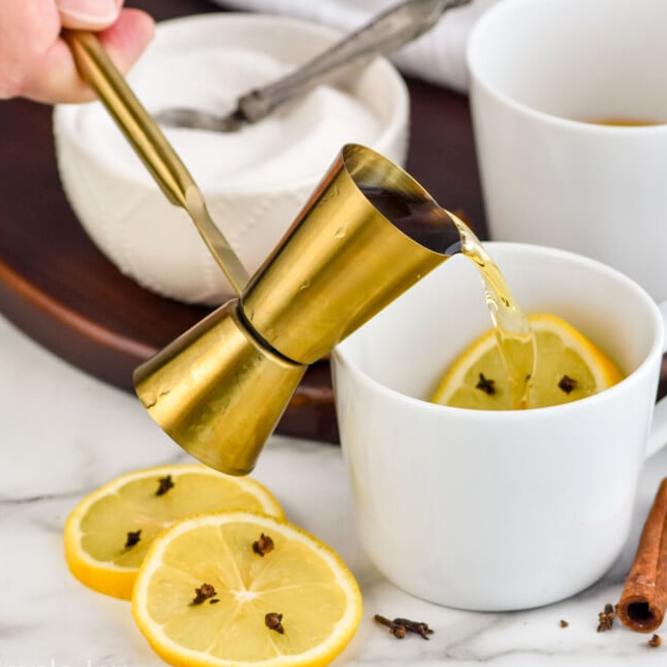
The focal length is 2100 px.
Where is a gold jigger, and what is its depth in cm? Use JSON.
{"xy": [297, 308], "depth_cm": 54.8}
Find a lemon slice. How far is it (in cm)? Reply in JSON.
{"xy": [243, 599], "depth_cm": 57.8}
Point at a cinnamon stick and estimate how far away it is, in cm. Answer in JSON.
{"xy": [660, 552], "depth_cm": 60.6}
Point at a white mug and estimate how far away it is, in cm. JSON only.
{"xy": [527, 459], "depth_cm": 55.9}
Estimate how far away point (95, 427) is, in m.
0.67
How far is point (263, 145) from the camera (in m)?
0.70
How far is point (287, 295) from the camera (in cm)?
54.7
